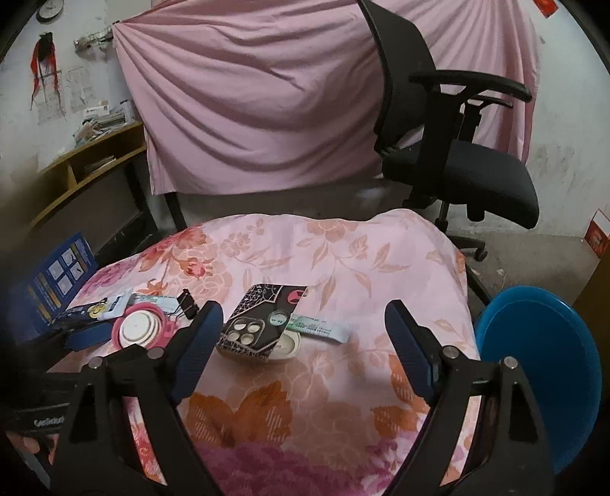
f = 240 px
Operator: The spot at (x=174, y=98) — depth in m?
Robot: 0.781 metres
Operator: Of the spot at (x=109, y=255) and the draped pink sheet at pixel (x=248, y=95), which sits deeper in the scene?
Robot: The spot at (x=109, y=255)
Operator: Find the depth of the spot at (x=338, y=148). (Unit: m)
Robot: 0.865 metres
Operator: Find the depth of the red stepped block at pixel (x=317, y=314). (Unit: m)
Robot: No red stepped block visible
